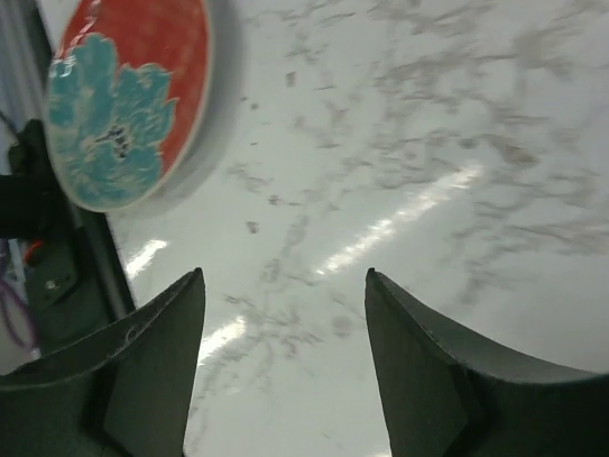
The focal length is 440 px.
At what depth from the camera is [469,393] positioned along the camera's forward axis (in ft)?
0.217

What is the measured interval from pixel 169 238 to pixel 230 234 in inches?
2.52

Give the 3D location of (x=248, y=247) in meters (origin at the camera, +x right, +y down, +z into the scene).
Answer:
(-0.039, 0.013, 0.307)

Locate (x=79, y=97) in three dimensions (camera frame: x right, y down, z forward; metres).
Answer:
(-0.214, -0.124, 0.404)

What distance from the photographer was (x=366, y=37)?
10.54 inches

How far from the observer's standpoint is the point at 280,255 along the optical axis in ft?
0.960

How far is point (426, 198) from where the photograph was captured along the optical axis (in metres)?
0.244

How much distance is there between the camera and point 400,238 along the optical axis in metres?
0.250

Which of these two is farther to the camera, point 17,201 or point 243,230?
point 17,201

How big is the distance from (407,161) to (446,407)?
19.1cm

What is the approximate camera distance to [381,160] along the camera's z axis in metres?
0.258

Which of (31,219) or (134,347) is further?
(31,219)

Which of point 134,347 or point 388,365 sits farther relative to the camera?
point 388,365

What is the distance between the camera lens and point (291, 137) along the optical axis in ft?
0.961

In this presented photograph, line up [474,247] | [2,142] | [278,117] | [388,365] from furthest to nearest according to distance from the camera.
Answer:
[2,142] → [278,117] → [474,247] → [388,365]

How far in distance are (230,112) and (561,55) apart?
210 mm

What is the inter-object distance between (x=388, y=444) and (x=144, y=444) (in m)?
0.195

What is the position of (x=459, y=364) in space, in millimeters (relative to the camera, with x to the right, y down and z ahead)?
(26, 23, 76)

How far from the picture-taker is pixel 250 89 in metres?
0.314

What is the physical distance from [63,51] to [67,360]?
1.391 ft

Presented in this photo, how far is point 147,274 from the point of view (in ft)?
1.188

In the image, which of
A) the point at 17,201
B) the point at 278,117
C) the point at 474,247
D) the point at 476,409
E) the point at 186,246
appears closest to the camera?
the point at 476,409

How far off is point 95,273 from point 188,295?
315mm
